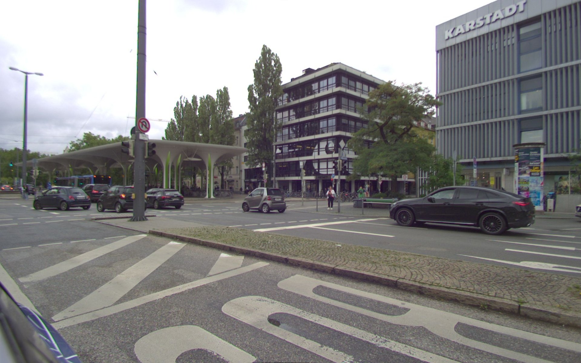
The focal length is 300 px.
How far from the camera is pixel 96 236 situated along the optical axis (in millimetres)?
8693

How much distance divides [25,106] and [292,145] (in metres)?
40.6

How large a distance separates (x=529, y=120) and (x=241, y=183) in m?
57.5

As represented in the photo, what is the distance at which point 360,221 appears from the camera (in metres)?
13.9

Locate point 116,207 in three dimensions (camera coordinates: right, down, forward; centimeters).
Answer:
(-956, 149, 1706)

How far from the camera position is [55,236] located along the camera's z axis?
344 inches

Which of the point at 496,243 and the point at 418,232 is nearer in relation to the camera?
the point at 496,243

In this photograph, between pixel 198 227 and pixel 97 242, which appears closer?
pixel 97 242

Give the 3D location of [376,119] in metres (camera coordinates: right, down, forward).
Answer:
(7.53, -4.91, 24.98)

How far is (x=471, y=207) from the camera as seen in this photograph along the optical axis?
10.3 metres

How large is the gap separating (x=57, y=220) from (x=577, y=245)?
18.0 meters

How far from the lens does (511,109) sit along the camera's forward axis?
30.4 m

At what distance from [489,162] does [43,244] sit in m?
37.5

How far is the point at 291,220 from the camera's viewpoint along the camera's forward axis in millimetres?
13859

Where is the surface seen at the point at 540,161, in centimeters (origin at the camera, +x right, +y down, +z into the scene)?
(1478, -105, 1751)

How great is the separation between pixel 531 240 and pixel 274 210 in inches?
463

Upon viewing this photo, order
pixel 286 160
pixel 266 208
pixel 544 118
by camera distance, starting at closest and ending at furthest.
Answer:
pixel 266 208 → pixel 544 118 → pixel 286 160

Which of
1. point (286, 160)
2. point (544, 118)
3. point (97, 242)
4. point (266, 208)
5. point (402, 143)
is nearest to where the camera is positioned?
point (97, 242)

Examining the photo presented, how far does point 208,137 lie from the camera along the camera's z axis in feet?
255

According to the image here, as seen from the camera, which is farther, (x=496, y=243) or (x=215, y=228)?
(x=215, y=228)

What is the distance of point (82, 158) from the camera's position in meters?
52.2

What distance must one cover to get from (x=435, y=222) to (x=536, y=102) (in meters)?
29.4

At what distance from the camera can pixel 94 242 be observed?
777 cm
